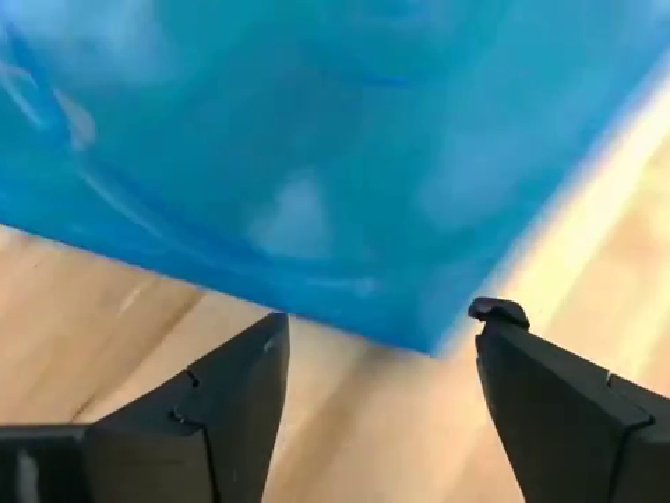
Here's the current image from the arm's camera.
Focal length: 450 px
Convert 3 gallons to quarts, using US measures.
Three US gallons equal 12 quarts.
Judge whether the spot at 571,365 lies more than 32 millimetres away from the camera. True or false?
True.
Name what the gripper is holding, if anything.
Nothing visible between the jaws
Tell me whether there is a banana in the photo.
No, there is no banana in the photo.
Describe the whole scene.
A shiny blue, plastic-looking item with a pointed corner lies over a light wooden surface. Two black gripper jaws reach in from the bottom of the view, and parts of the picture are blurry.
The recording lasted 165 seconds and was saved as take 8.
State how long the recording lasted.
The recording lasted 165 seconds.
